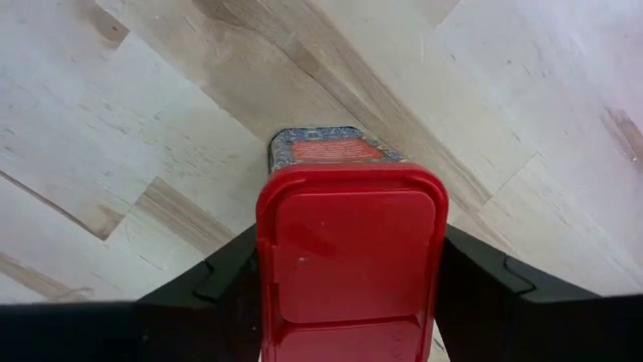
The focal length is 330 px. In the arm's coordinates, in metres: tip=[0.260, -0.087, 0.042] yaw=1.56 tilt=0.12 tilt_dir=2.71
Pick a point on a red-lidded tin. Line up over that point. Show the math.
Red-lidded tin: at (350, 250)
Where the gripper would land: (351, 233)
Error right in the image ~ -0.005 m
Error up in the image ~ 0.009 m (measured in the arm's xy plane; from this camera angle, the point appears below the landing spot)
Image right, in the arm's axes = (cos(yaw), sin(yaw)) = (cos(1.56), sin(1.56)) = (0.011, 1.000)
Image up, in the arm's axes = (-sin(yaw), cos(yaw)) = (-1.000, 0.011)
Move = error right * image right + error up * image up = -0.005 * (0.011, 1.000) + 0.009 * (-1.000, 0.011) = (-0.009, -0.005) m
Goal = tip + move = (0.260, -0.087) + (-0.009, -0.005) = (0.251, -0.092) m
Length of the move = sqrt((-0.009)**2 + (-0.005)**2) = 0.010 m
Lined up before the move (within 0.02 m)? 0.010 < 0.02, so yes
